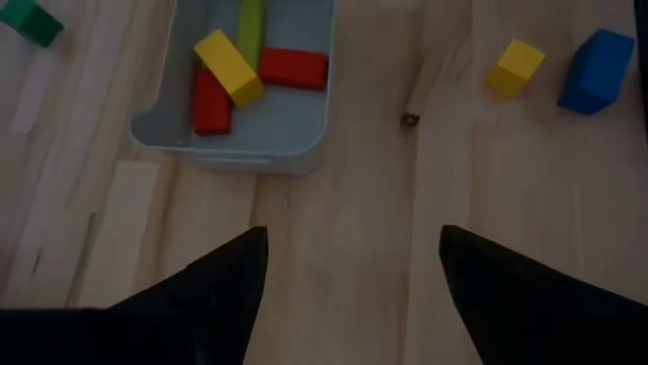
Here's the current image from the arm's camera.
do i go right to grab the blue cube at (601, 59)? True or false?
True.
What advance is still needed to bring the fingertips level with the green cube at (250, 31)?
240 mm.
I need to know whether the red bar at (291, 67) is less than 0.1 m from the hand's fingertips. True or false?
False.
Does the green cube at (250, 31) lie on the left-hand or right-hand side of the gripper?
Left.
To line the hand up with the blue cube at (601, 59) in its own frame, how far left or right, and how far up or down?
Right: 220 mm, up: 62 mm.
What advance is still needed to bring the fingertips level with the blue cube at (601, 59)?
195 mm.
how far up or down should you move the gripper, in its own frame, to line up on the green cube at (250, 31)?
Up: 86 mm.
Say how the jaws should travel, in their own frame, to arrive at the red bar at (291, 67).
Left: 43 mm, up: 55 mm, forward: 217 mm.
